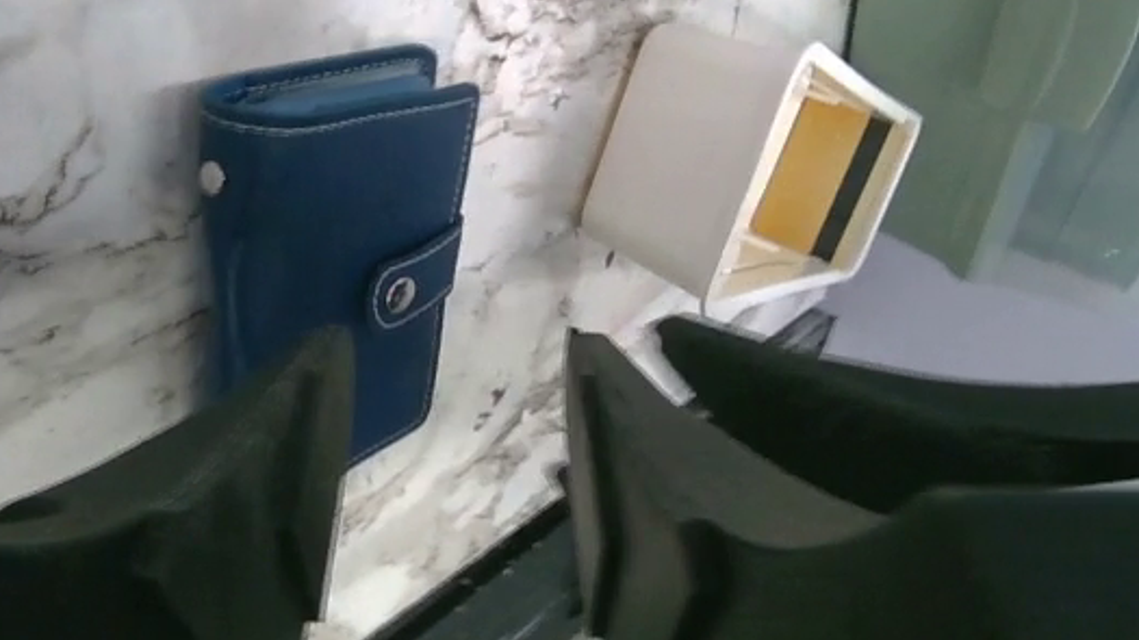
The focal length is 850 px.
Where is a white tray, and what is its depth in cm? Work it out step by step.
Location: (673, 146)
Opposite edges: (690, 293), (800, 43)
Apparent size = sqrt((800 - 690)^2 + (293 - 43)^2) = 273 px
True size: about 8.9 cm
Distance = focal length * true size / apparent size = 850 * 8.9 / 273 = 27.7 cm
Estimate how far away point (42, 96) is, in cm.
14.9
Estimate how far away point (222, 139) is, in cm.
16.5
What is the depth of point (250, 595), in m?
0.092
